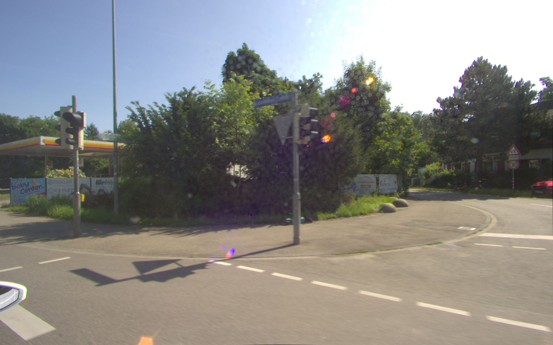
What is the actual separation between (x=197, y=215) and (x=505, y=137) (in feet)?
88.4

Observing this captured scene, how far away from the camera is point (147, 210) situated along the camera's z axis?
1070 cm

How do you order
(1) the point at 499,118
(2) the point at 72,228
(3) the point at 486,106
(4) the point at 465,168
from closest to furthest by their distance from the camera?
(2) the point at 72,228 < (3) the point at 486,106 < (1) the point at 499,118 < (4) the point at 465,168

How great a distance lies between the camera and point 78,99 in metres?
7.77

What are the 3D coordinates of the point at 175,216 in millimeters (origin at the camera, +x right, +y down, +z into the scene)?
(-3413, 1234, 9501)

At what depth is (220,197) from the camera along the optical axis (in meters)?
11.1

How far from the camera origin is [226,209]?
11439 mm

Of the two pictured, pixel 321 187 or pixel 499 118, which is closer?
pixel 321 187

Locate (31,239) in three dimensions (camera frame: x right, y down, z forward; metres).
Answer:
(-6.30, 1.52, 7.26)

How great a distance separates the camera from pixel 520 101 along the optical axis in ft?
73.5

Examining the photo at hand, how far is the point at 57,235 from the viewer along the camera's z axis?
7783mm

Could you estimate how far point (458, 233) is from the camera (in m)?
7.70

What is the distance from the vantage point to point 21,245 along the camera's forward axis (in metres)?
6.61

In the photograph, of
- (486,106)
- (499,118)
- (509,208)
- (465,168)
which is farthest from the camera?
(465,168)

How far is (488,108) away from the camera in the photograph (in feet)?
74.6

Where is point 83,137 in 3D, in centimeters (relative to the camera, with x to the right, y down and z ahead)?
(-516, -104, 755)

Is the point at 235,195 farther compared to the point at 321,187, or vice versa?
the point at 321,187

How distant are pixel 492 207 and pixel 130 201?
51.2 feet

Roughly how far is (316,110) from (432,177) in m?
31.7

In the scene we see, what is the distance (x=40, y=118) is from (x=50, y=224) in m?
63.7

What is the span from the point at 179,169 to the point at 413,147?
51.5ft

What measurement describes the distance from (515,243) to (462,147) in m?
20.5

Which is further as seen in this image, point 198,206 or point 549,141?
point 549,141
